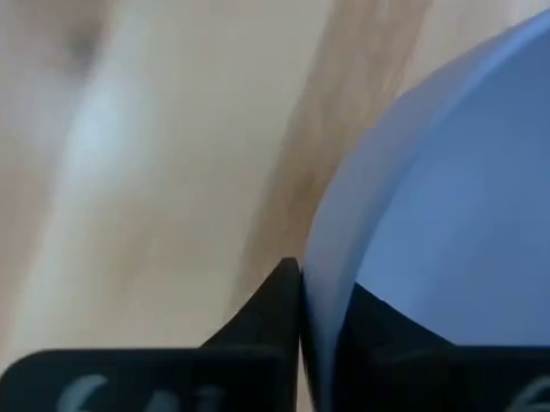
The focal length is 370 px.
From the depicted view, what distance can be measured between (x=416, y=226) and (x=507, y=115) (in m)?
0.040

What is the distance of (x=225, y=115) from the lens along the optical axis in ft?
0.553

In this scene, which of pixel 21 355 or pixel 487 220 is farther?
pixel 21 355

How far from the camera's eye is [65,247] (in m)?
0.159

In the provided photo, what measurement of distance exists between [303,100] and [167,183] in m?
0.074

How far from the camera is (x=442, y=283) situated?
123mm

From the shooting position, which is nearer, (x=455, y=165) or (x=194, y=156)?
(x=455, y=165)

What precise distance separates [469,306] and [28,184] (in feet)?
0.584

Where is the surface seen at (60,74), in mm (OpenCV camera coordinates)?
(-90, -55, 152)

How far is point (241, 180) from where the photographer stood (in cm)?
17.3

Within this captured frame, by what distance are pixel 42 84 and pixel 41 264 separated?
77 millimetres

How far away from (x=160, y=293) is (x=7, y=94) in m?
0.106

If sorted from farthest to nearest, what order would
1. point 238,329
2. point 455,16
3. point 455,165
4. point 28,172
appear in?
point 455,16
point 28,172
point 455,165
point 238,329

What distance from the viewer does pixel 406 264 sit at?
116 mm

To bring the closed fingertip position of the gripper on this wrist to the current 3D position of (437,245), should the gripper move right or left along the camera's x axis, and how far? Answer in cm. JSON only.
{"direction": "right", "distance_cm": 4.4}

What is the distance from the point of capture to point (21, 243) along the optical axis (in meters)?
0.155

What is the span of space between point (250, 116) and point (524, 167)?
109 mm

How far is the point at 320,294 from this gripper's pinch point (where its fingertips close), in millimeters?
28

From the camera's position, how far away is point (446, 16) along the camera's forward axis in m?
0.187

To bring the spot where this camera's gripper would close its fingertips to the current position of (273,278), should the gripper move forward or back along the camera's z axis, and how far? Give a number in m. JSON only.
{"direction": "back", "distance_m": 0.020}

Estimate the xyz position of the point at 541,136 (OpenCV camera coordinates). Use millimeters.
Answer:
(79, -21, 111)

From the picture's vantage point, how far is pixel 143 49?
15.8 cm

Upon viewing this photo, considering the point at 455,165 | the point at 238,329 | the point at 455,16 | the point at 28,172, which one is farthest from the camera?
the point at 455,16

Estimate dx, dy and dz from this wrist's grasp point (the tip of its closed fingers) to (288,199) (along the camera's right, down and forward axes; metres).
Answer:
(-0.001, -0.023, 0.070)

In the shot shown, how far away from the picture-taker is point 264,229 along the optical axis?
0.179 m

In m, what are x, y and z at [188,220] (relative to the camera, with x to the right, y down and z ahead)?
(-0.040, 0.007, 0.170)

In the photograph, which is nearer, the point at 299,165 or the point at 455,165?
the point at 455,165
